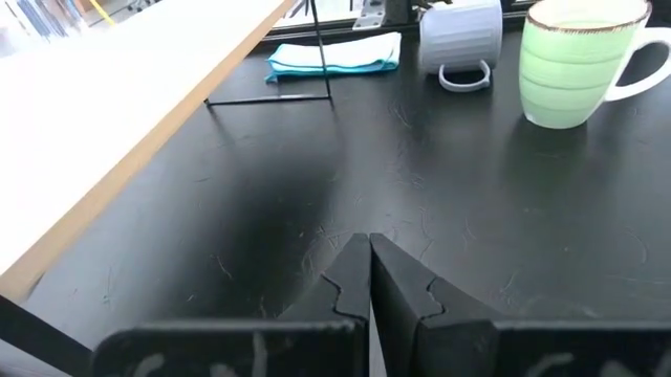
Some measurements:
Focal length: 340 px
Comparing how far the spot at pixel (261, 258) and the spot at pixel (209, 132) are from the camera, the farther is the spot at pixel (209, 132).
The distance from the camera to the spot at pixel (514, 190) is 0.306 m.
Measured from the camera, the closer of the spot at pixel (643, 291) and the spot at pixel (341, 44) is the spot at pixel (643, 291).
From where the picture was taken, the spot at pixel (278, 42) is about 0.677 m away.
The distance from the camera to the spot at pixel (615, 253) comes out to 0.245 m.
